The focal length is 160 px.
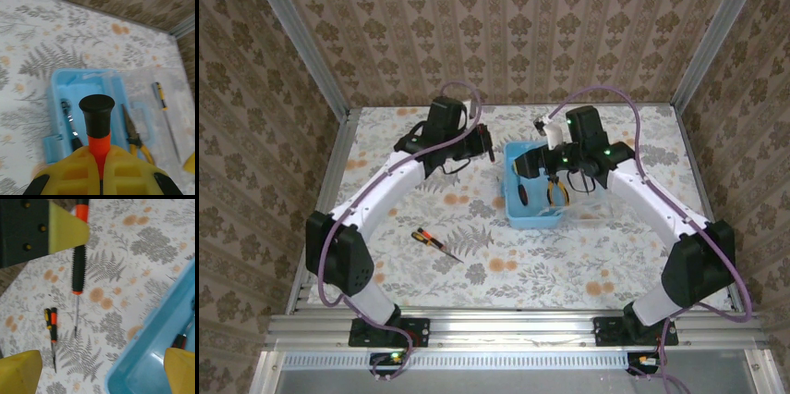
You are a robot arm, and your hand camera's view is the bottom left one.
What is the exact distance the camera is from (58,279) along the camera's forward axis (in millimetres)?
499

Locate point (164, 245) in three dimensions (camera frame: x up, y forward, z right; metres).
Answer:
(0.120, 0.365, 0.157)

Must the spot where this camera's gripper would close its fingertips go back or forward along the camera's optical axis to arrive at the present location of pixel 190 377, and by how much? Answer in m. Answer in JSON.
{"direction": "back", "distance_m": 0.026}

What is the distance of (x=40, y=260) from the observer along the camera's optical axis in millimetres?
587

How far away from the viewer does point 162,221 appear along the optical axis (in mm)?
395

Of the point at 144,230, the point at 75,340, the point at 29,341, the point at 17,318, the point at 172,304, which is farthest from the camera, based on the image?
the point at 17,318

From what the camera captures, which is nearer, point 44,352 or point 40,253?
point 40,253

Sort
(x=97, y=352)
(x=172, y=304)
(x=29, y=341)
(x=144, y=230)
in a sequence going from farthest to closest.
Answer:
1. (x=29, y=341)
2. (x=144, y=230)
3. (x=97, y=352)
4. (x=172, y=304)

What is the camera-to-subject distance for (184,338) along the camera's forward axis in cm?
25.7

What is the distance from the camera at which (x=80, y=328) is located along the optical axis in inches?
15.26

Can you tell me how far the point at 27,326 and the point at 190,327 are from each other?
1.415 feet

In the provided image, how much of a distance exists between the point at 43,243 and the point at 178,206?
0.409 m

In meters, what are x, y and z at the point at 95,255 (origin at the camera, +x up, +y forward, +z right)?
(0.120, 0.461, -0.005)

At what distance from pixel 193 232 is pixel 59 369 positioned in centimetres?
43.5

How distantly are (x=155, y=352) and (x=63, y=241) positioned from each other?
0.834 feet

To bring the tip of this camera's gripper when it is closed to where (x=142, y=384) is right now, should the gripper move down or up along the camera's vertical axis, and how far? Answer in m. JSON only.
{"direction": "down", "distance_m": 0.120}

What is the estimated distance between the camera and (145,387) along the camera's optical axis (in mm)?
272

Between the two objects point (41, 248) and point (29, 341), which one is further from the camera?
point (29, 341)

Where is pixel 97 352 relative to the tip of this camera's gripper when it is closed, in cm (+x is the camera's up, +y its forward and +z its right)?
(-8.5, 24.9, -0.3)

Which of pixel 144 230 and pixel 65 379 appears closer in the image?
pixel 65 379

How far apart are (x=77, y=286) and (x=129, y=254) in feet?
0.948

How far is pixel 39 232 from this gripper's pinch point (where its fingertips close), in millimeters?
94

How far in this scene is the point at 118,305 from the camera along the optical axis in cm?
36.3

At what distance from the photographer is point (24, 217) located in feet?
0.352

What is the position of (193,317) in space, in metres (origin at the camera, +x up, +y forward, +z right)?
(-0.035, 0.266, 0.166)

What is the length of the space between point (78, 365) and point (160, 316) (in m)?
0.210

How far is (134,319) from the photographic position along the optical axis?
33.2cm
